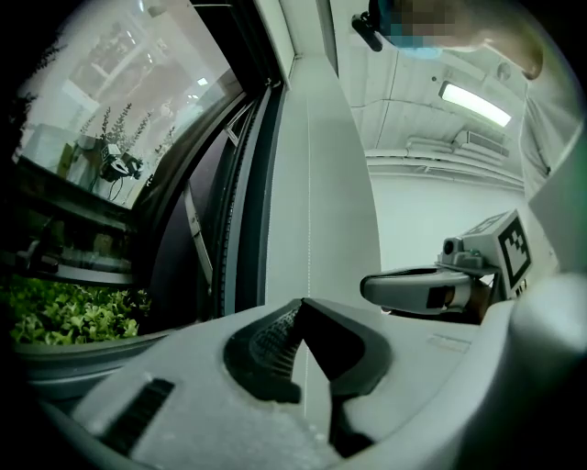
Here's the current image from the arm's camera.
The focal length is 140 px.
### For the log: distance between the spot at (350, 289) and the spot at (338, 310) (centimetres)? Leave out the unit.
17.3

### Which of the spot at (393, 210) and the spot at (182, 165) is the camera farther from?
spot at (393, 210)

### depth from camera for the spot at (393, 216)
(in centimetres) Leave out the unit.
160.0

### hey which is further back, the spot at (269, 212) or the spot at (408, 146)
spot at (408, 146)

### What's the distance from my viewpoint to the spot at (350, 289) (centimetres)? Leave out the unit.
23.4

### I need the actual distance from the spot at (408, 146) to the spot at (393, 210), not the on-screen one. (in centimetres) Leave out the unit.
84.2

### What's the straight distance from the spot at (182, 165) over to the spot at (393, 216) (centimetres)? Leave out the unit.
207.6

